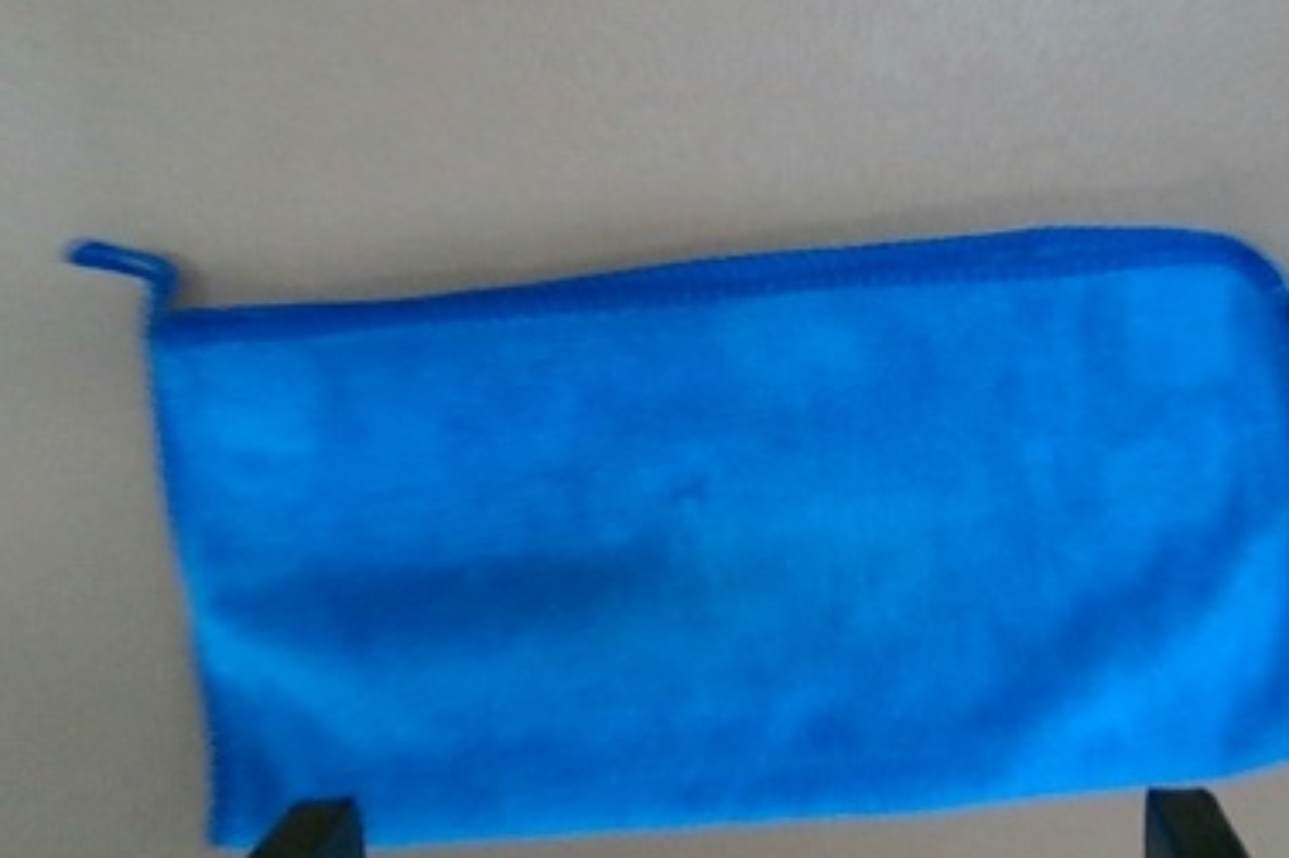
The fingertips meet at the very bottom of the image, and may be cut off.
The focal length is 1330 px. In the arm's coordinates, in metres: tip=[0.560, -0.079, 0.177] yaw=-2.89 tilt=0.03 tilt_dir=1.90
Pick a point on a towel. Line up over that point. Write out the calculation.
Towel: pixel (750, 541)
Where the gripper would land: (791, 470)
Offset right in the image ≈ -0.011 m
Offset up in the image ≈ -0.019 m
Image right, in the arm's axes = (cos(yaw), sin(yaw)) = (cos(-2.89), sin(-2.89)) = (-0.969, -0.249)
Image up, in the arm's axes = (-sin(yaw), cos(yaw)) = (0.249, -0.969)
Move = offset right × image right + offset up × image up = -0.011 × (-0.969, -0.249) + (-0.019) × (0.249, -0.969) = (0.006, 0.021) m
Target = tip + move = (0.560, -0.079) + (0.006, 0.021) = (0.566, -0.058) m
Length of the move = √(0.006² + 0.021²) = 0.022 m
Already lined up (within 0.02 m)? 0.022 ≥ 0.02, so no
